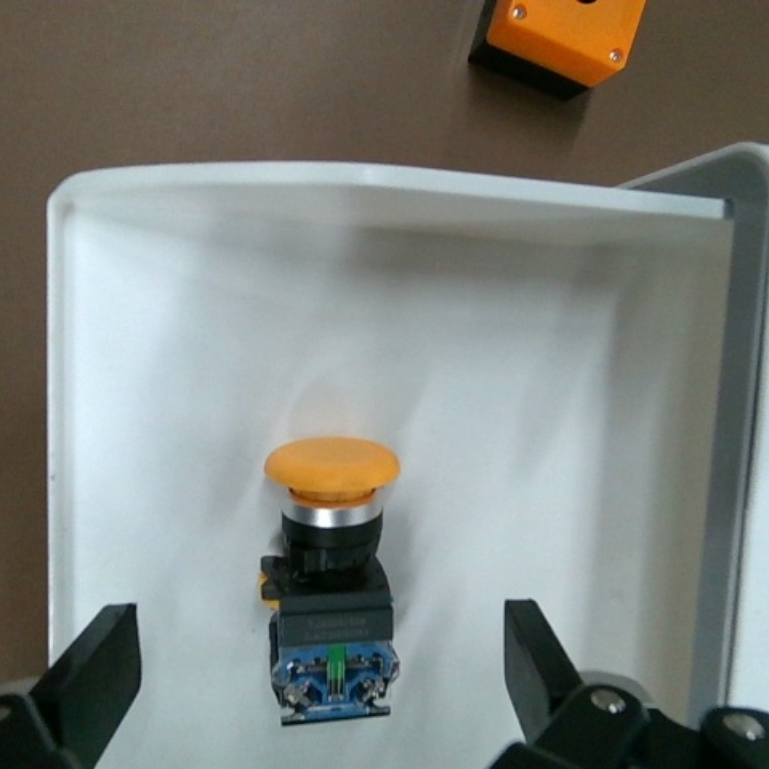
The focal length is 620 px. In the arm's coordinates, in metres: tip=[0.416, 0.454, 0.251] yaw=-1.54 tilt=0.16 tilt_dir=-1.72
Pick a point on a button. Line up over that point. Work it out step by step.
Button: at (332, 580)
Where the gripper would land: (318, 595)
Gap right in the picture ≈ 0.005 m
Gap up in the picture ≈ 0.002 m
Picture right, in the arm's axes = (cos(yaw), sin(yaw)) = (cos(-1.54), sin(-1.54)) = (0.031, -1.000)
Picture up, in the arm's axes = (-sin(yaw), cos(yaw)) = (1.000, 0.031)
Move = gap right * picture right + gap up * picture up = 0.005 * (0.031, -1.000) + 0.002 * (1.000, 0.031) = (0.002, -0.005) m
Target = tip + move = (0.416, 0.454) + (0.002, -0.005) = (0.418, 0.449) m
Length of the move = sqrt(0.002^2 + (-0.005)^2) = 0.005 m
Lined up to begin with (within 0.02 m)? 0.005 < 0.02, so yes
